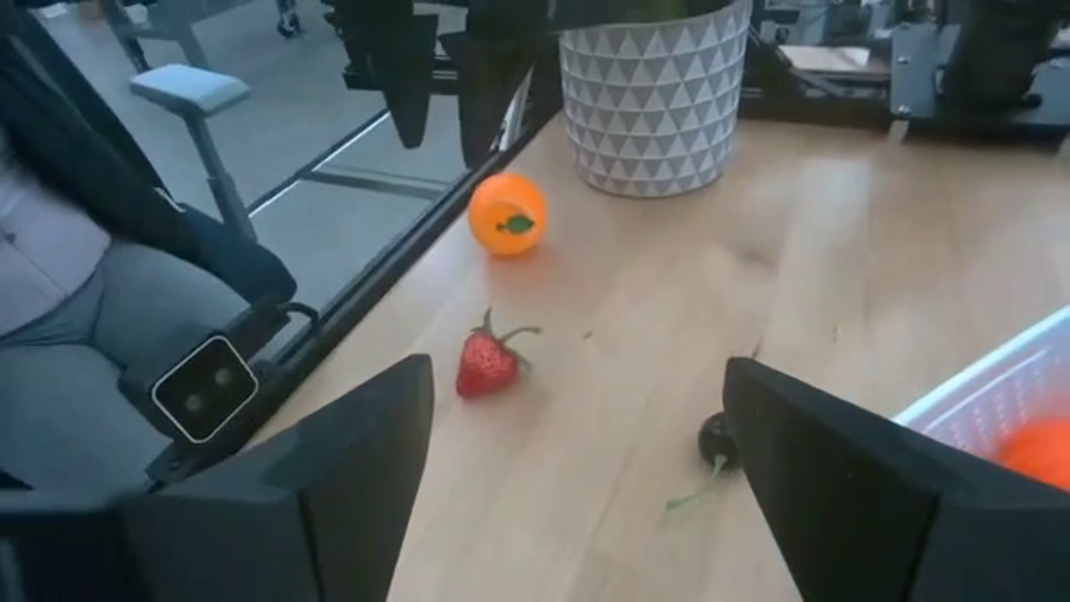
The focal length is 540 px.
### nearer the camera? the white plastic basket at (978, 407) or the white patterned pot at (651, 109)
the white plastic basket

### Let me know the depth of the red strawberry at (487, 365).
276 mm

